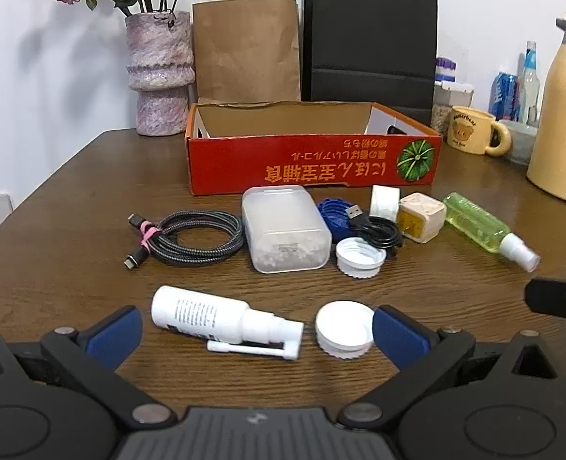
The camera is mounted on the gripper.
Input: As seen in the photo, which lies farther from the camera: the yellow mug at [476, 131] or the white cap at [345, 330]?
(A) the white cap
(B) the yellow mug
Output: (B) the yellow mug
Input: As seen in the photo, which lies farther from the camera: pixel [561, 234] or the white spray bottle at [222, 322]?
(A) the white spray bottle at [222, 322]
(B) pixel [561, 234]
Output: (B) pixel [561, 234]
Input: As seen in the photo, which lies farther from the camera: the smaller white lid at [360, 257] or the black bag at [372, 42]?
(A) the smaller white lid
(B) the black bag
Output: (B) the black bag
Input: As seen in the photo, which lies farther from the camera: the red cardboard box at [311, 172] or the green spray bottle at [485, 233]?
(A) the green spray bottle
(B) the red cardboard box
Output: (B) the red cardboard box
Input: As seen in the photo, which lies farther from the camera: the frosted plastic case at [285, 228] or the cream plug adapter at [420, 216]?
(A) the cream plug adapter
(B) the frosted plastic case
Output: (A) the cream plug adapter
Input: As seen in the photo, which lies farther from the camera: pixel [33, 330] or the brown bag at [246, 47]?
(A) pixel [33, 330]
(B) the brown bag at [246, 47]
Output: (B) the brown bag at [246, 47]
